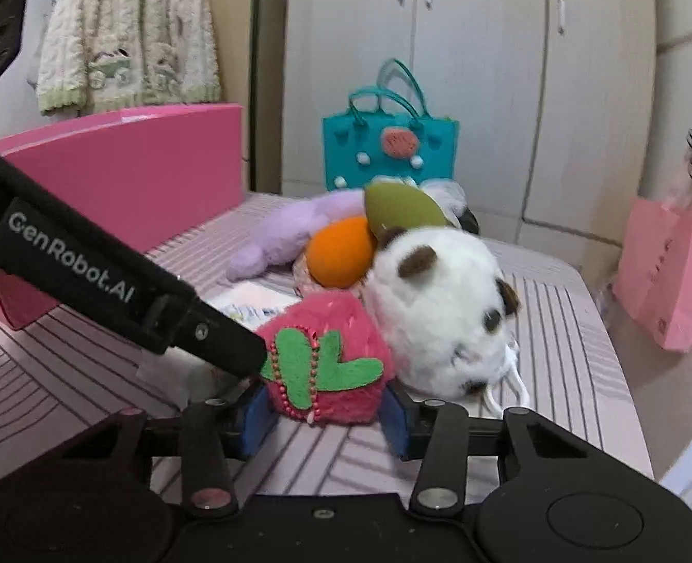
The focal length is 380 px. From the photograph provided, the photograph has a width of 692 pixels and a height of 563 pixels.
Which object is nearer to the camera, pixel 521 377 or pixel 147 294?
pixel 147 294

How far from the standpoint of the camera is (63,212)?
0.213ft

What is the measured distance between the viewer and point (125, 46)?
759mm

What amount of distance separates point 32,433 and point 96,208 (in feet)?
0.54

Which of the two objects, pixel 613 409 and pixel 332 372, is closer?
pixel 332 372

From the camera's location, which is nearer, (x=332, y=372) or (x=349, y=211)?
(x=332, y=372)

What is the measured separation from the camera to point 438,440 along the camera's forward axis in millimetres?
77

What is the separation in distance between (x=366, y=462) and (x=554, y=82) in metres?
1.05

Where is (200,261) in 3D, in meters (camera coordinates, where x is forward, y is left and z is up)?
(0.285, 0.112, 0.017)

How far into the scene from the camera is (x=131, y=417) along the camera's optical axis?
0.08 meters

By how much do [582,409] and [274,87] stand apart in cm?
133.1

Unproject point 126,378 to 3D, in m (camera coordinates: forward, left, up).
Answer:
(0.165, 0.109, -0.047)

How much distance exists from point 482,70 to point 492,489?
39.70 inches

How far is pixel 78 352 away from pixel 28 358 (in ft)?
0.12

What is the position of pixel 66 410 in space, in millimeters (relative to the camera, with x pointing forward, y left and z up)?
(138, 131, -59)

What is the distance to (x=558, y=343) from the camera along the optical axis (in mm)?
229

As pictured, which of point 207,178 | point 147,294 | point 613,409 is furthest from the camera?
point 207,178

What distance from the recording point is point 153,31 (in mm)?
830

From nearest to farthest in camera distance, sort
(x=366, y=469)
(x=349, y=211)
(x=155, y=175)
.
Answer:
1. (x=366, y=469)
2. (x=349, y=211)
3. (x=155, y=175)

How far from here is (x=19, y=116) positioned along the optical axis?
98.1cm

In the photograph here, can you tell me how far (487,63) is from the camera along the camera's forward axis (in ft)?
2.75

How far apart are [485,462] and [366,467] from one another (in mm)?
49

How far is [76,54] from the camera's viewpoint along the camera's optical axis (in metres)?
0.65
